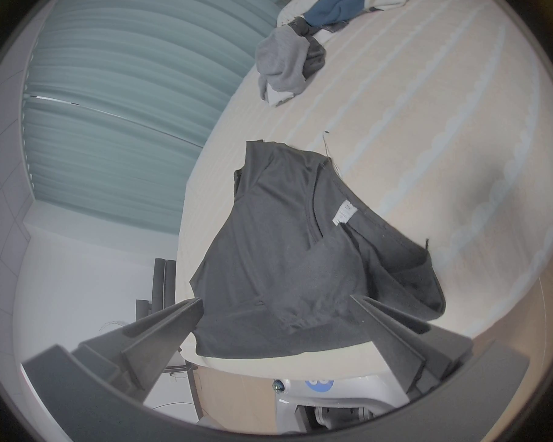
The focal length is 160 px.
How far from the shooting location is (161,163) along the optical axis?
4.544 ft

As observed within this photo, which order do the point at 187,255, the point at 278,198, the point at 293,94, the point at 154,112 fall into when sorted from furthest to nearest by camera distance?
the point at 154,112 → the point at 187,255 → the point at 293,94 → the point at 278,198

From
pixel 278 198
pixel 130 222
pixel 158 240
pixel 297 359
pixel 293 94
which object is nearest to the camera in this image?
pixel 297 359

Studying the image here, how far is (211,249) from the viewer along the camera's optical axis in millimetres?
462

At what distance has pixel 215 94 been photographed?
1.07 meters

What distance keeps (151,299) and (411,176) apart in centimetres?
262.9

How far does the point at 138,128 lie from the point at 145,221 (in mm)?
1390

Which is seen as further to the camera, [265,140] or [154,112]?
[154,112]

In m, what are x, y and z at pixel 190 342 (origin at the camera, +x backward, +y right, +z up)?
(-0.509, -0.360, -0.516)

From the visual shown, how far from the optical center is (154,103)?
36.24 inches

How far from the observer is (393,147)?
0.15 metres

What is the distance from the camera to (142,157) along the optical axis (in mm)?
1239

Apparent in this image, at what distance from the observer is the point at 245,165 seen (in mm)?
384

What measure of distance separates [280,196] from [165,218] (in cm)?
236.3

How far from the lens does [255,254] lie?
0.971 feet

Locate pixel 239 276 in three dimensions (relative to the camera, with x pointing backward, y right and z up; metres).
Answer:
(-0.322, -0.080, -0.120)

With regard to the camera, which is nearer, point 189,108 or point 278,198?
point 278,198

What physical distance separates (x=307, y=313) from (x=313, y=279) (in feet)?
0.14

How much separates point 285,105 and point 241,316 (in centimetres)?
49.5

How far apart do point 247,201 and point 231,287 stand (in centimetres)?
20.0

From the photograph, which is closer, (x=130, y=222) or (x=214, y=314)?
(x=214, y=314)

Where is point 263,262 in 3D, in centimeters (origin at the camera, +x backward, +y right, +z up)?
(-27.4, -2.3, -7.4)

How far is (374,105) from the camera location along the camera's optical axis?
0.561 ft
